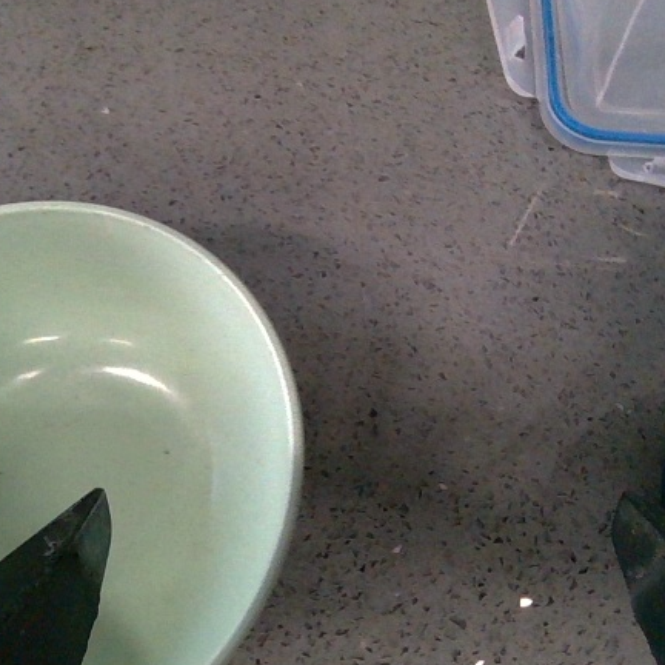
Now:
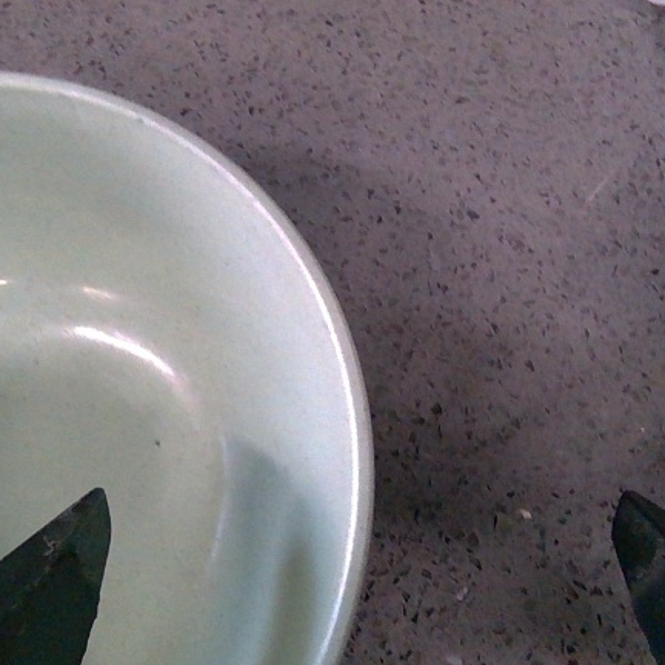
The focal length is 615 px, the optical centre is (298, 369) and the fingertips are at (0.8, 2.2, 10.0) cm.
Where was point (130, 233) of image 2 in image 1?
[141, 300]
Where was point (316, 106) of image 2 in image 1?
[271, 191]
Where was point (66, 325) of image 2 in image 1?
[98, 366]
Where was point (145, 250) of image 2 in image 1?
[153, 311]
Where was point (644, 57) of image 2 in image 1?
[522, 135]
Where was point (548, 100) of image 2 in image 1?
[449, 174]
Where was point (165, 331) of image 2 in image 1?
[169, 368]
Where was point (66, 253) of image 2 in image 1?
[97, 316]
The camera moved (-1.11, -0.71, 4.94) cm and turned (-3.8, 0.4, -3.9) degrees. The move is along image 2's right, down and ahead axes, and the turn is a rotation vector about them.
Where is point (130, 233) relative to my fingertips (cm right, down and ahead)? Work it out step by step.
Same point in image 1: (141, 300)
Lens distortion: small, but the point shifts too little to triangulate reliably
Depth by eye ≈ 12.1 cm
Right of the camera = (x - centre x) × depth / focal length = (130 - 298) × 12.1 / 615 = -3.3 cm
Down from the camera = (y - centre y) × depth / focal length = (233 - 369) × 12.1 / 615 = -2.7 cm
Offset = (right, down, depth) - fingertips = (-3.3, -2.7, 12.1) - (0.8, 2.2, 10.0) = (-4.1, -4.9, 2.1) cm
Between the fingers? no
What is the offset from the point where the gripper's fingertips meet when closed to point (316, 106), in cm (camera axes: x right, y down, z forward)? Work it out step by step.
Same point in image 1: (271, 191)
Lens distortion: small
Without the rotation = (271, 191) rotated by (3.8, -0.4, 3.9) degrees = (280, 144)
Shift in y = 144 - 106 = 38 px
Pixels from centre = 144 - 369 = -225 px
Depth = (focal length × move down - pixels from centre × move ahead) / shift = (615 × (-0.71) - (-225) × 4.94) / 38 = (-436.65 - (-1111.5)) / 38 = 674.85 / 38 = 17.8 cm
Right of the camera = (x - centre x) × depth / focal length = (316 - 298) × 17.8 / 615 = 0.5 cm
Down from the camera = (y - centre y) × depth / focal length = (106 - 369) × 17.8 / 615 = -7.6 cm
Offset = (right, down, depth) - fingertips = (0.5, -7.6, 17.8) - (0.8, 2.2, 10.0) = (-0.3, -9.8, 7.8) cm
Between the fingers? no
